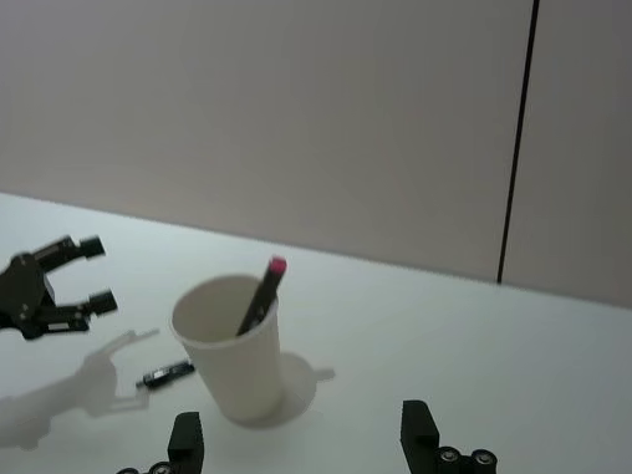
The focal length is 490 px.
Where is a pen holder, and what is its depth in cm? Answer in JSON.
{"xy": [237, 366], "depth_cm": 37.8}
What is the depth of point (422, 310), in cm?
53.0
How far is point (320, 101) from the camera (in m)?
0.498
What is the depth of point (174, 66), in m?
0.558
